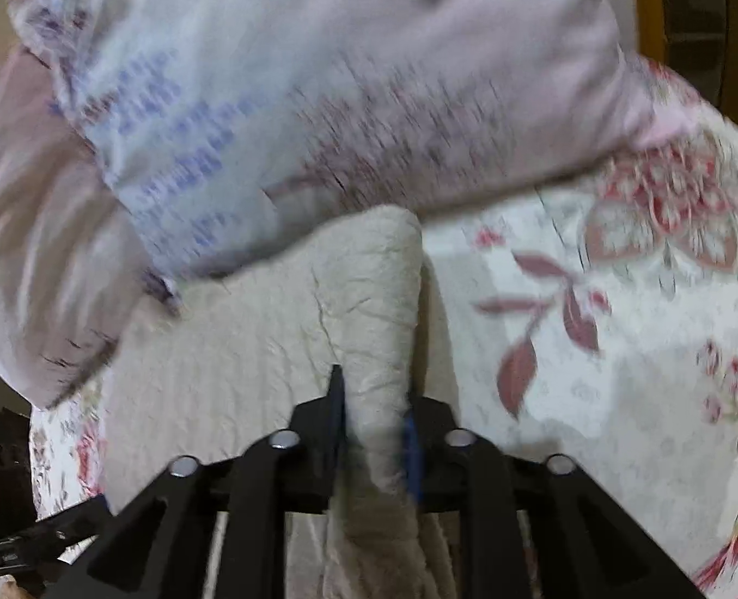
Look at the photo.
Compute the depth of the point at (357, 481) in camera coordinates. About 9 cm.
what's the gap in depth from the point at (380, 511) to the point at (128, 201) The point at (128, 201) sits 10 cm further back.
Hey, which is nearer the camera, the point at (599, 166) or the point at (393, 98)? The point at (393, 98) is nearer the lens.
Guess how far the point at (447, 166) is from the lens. I'd estimate 16 cm.
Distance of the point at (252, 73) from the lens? Estimated at 13 cm.
